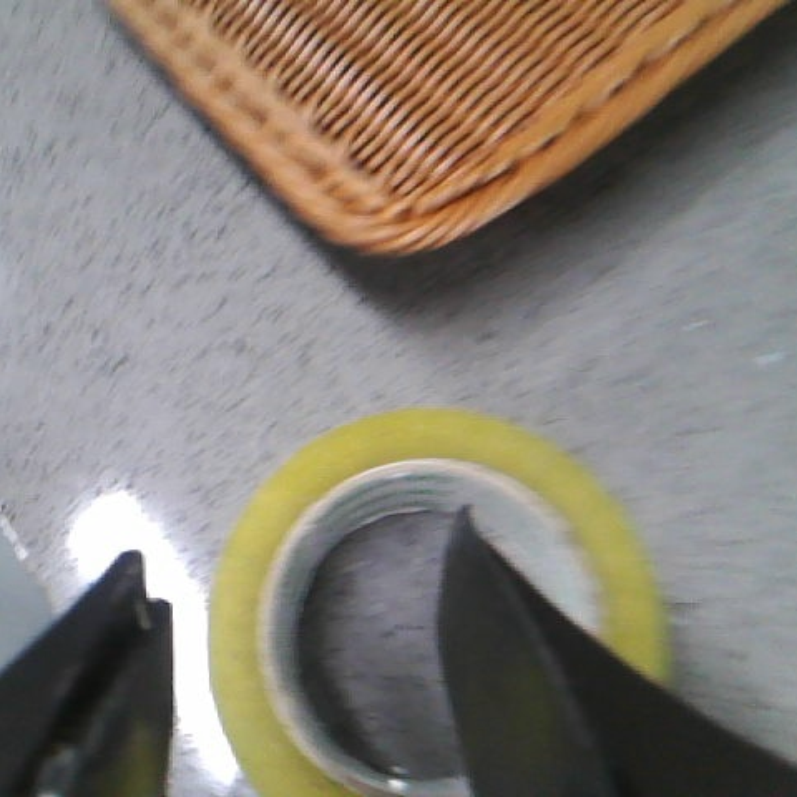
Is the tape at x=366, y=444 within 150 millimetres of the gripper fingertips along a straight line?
Yes.
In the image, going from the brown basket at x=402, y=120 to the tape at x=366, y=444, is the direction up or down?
Down.
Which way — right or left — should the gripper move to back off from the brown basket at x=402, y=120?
Left.
